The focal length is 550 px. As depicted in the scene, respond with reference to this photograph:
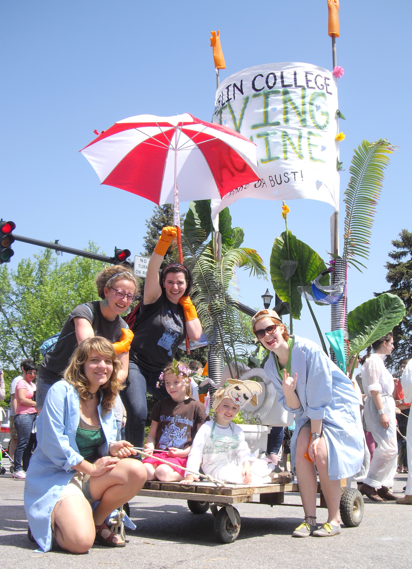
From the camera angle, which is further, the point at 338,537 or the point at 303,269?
the point at 303,269

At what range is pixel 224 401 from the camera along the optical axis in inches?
176

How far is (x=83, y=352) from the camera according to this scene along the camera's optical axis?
343 cm

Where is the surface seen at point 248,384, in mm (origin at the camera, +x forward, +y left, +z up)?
(4537, -353, -829)

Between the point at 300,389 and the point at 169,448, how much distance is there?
1.19 m

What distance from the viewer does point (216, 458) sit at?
4278 mm

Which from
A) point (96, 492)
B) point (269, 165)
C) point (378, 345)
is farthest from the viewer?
point (269, 165)

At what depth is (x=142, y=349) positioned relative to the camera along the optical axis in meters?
4.66

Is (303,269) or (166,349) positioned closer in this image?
(166,349)

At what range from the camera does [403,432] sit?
453 inches

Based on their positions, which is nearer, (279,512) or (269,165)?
(279,512)

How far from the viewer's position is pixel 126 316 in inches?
200

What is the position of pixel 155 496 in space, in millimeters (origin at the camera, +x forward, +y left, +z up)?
(3791, 351, -1479)

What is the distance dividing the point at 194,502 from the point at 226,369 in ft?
13.0

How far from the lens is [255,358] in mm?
9295

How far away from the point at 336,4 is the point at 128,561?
10.2 m

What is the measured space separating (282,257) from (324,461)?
6.12m

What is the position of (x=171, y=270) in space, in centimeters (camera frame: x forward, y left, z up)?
(478, 30, 12)

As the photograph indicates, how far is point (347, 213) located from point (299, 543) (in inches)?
287

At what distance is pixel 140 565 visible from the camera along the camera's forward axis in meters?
2.86

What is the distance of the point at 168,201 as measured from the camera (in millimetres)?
6787

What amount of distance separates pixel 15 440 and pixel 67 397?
8.12 meters

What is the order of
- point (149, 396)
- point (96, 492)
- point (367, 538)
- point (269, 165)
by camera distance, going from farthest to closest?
point (149, 396)
point (269, 165)
point (367, 538)
point (96, 492)
